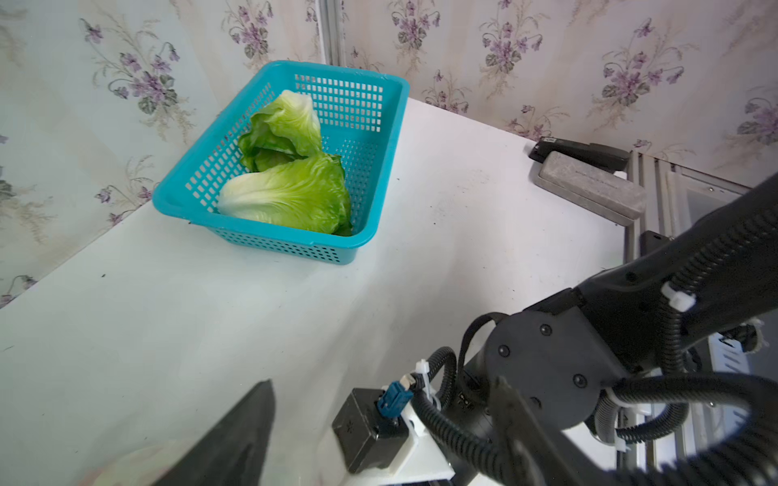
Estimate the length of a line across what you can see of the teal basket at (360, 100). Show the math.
Real size ~ 26.3 cm
Opposite edges: (202, 134), (389, 176)
Apparent size = sqrt((389 - 202)**2 + (176 - 134)**2) = 192 px
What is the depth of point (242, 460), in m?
0.076
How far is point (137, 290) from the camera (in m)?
0.360
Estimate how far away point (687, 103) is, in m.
0.491
